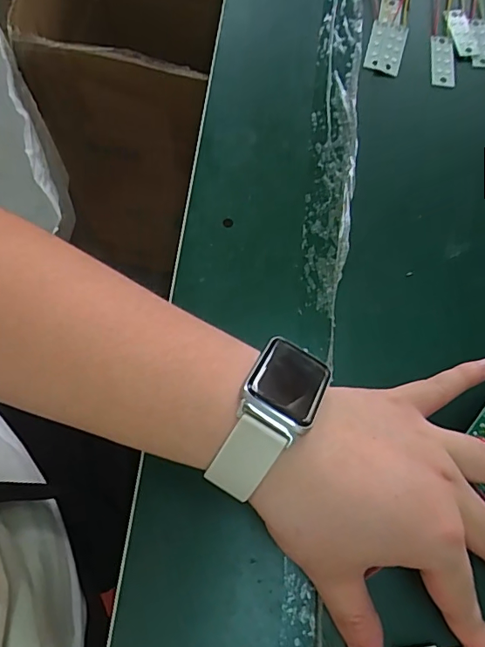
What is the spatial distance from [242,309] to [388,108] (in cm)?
18.1

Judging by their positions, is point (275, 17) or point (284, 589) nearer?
point (284, 589)

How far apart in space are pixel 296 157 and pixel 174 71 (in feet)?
1.046

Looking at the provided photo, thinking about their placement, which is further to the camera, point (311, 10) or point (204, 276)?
point (311, 10)

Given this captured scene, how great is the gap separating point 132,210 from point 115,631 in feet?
2.425

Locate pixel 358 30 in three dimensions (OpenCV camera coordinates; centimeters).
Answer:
(8.6, -21.7, 37.2)

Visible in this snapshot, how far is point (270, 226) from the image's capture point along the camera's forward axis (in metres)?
0.315

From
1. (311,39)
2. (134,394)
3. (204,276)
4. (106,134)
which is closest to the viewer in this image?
(134,394)

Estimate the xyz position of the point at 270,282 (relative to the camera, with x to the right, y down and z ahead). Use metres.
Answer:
(0.017, -0.025, 0.303)

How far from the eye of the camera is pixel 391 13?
37.7cm

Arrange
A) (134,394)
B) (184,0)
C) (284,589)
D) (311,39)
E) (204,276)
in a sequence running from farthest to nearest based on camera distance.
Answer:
(184,0), (311,39), (204,276), (284,589), (134,394)

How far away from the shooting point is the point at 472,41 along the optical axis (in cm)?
37.2

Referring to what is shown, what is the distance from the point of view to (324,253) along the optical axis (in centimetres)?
31.1

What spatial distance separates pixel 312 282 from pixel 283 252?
26 millimetres

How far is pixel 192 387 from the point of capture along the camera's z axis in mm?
200

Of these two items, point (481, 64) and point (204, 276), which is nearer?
point (204, 276)

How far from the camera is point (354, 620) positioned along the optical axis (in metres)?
0.229

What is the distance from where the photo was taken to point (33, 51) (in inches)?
22.88

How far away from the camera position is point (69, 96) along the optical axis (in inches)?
25.60

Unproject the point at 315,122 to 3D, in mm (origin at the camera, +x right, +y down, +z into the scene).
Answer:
(50, -137, 341)

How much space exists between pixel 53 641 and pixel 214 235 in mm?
260

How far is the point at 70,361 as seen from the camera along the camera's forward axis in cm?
21.2

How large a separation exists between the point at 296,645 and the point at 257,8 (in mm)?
419
